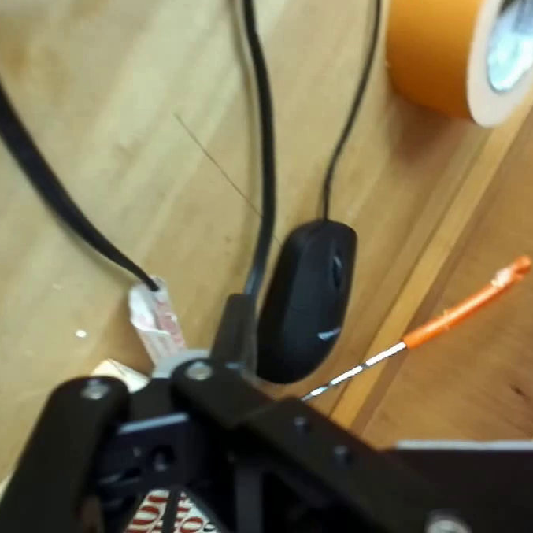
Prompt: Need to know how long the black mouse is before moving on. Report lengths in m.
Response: 0.096

